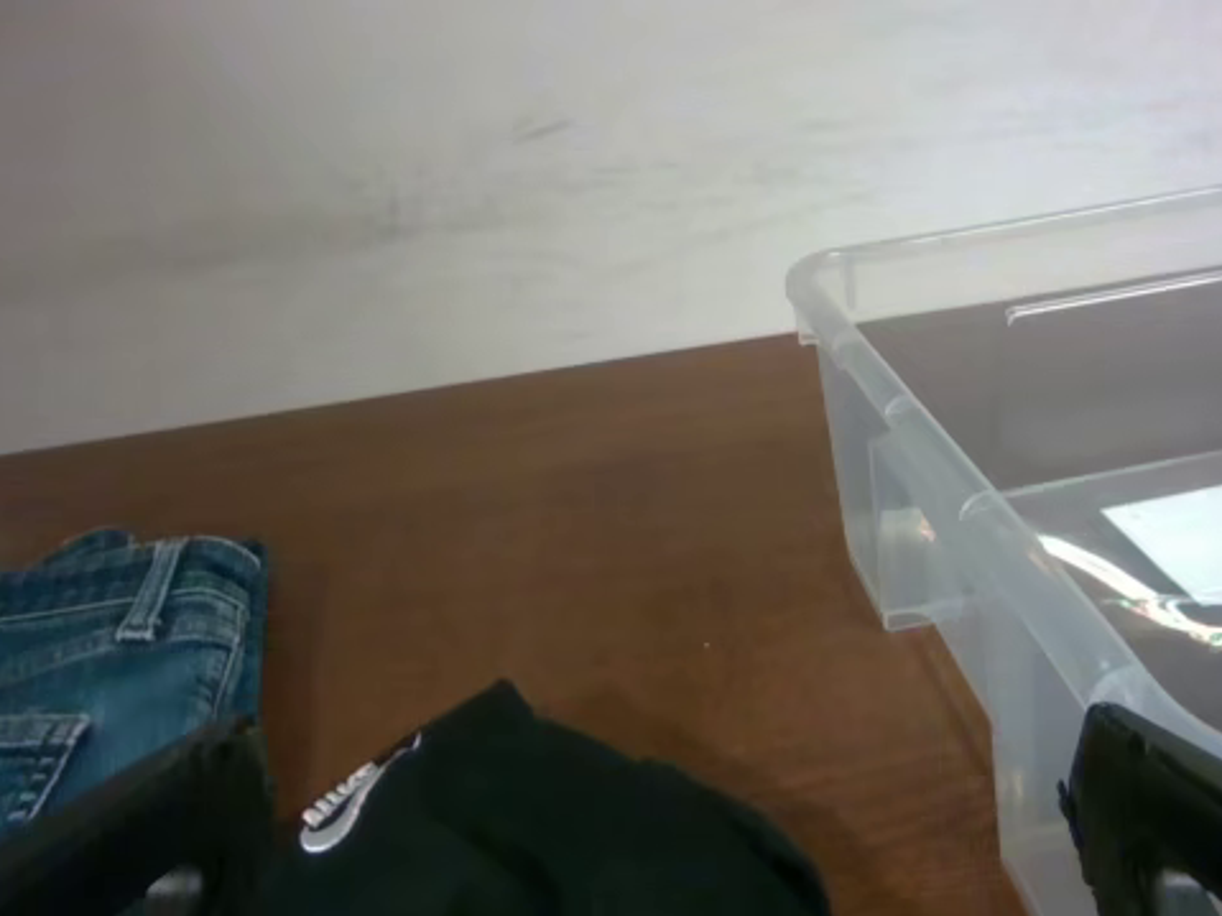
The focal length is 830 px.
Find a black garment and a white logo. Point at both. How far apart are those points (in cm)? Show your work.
Black garment: at (514, 825), depth ≈ 23.7 cm
White logo: at (332, 815), depth ≈ 23.3 cm
Gap across the image ≈ 5.1 cm
Depth gap = 23.7 − 23.3 = 0.4 cm
Distance = √(gap across the image² + depth gap²) = √(5.1² + 0.4²) = 5.1 cm
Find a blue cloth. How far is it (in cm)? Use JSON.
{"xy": [49, 667], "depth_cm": 33.2}
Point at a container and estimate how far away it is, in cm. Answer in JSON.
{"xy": [1162, 386], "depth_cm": 38.2}
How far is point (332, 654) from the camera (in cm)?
38.1
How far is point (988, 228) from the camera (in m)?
0.341
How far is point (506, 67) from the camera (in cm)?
53.6
